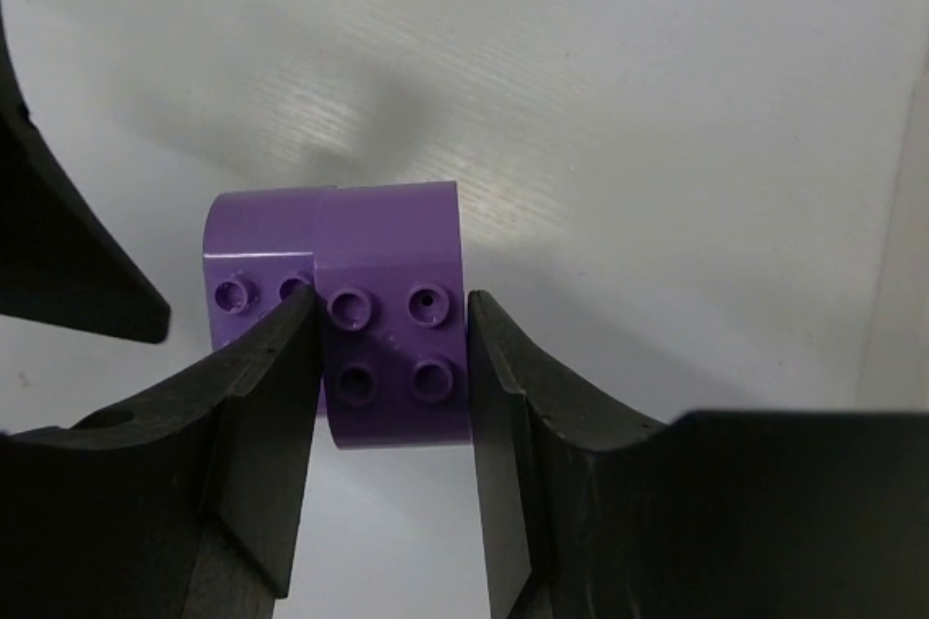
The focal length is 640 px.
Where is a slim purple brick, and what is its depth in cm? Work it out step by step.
Position in the image: (390, 266)
Endpoints: (384, 187), (399, 444)
Size in the image = sqrt((399 - 384)^2 + (444 - 187)^2) = 257 px
True size: about 5.8 cm
Distance from the camera = focal length * true size / size in the image = 640 * 5.8 / 257 = 14.4 cm
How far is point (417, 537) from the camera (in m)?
0.282
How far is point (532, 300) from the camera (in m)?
0.277
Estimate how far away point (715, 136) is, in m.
0.263
